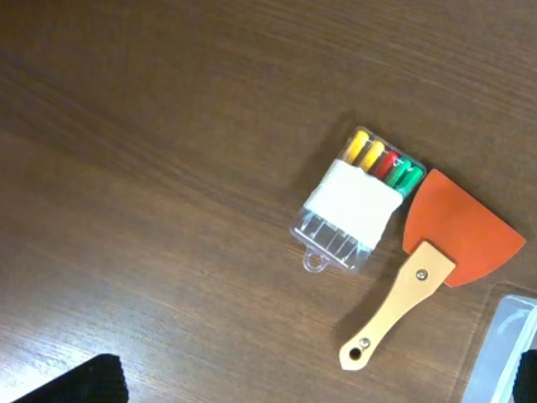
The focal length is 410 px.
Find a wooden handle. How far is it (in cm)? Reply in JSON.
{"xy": [428, 266], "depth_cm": 34.8}
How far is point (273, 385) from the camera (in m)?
0.376
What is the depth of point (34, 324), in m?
0.402
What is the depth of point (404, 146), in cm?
36.8
